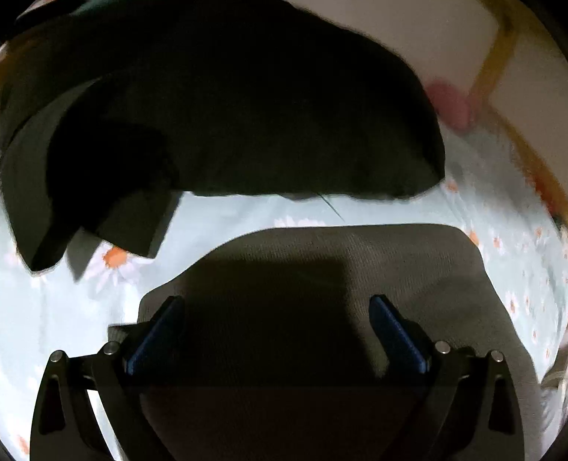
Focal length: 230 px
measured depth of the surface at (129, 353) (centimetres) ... 5.7
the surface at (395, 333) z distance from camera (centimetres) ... 8.0
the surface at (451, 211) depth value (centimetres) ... 26.7
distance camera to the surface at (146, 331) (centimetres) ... 7.1
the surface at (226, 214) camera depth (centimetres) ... 16.9
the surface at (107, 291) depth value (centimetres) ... 10.9
